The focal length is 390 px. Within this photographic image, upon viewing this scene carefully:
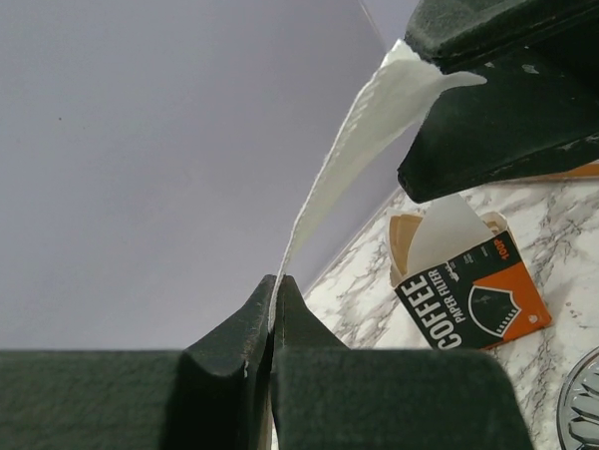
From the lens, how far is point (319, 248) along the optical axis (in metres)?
0.82

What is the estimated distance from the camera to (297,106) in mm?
768

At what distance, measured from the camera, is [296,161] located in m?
0.77

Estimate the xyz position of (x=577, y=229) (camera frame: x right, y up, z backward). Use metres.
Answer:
(0.373, -0.007, -0.520)

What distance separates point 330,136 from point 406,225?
432 mm

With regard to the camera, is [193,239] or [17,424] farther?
[193,239]

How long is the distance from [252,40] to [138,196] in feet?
1.13

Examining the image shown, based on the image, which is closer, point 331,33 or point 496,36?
point 496,36

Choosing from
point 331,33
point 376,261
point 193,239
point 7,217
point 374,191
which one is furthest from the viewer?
point 374,191

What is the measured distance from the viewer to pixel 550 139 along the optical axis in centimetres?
12.2

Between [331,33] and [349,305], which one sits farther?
[331,33]

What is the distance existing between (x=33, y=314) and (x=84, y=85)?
33.6 centimetres

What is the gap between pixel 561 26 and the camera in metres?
0.09

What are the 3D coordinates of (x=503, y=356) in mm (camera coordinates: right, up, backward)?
(233, -150, -438)

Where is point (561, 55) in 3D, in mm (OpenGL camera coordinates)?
(96, 62, -143)

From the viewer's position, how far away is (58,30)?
1.766ft

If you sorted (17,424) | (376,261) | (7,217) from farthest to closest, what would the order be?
(376,261), (7,217), (17,424)

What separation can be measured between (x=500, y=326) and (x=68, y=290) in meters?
0.59

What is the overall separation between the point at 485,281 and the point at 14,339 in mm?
622

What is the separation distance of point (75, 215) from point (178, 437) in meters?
0.62

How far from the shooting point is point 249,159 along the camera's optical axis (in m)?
0.72

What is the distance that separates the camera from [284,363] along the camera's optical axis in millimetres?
33

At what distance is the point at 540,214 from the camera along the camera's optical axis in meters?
0.58
